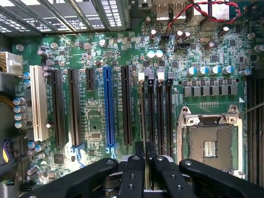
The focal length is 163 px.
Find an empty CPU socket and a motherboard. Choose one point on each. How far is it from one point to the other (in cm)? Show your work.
Empty CPU socket: at (209, 144), depth ≈ 19.1 cm
Motherboard: at (95, 124), depth ≈ 19.7 cm
Offset across the image ≈ 13.9 cm
Depth offset = 19.7 - 19.1 = 0.6 cm
Distance = sqrt(offset across the image^2 + depth offset^2) = sqrt(13.9^2 + 0.6^2) = 13.9 cm
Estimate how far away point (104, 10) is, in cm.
14.2
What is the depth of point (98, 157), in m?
0.20
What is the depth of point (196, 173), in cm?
9.4
